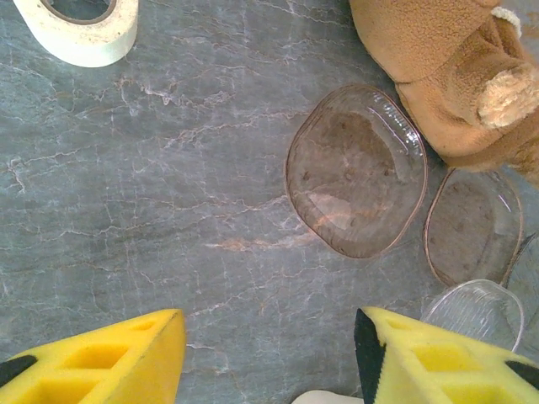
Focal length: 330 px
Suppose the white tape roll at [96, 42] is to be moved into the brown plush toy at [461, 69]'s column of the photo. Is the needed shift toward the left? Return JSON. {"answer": "no"}
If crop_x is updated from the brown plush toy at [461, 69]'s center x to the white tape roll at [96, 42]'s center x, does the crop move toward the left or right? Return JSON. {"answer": "left"}
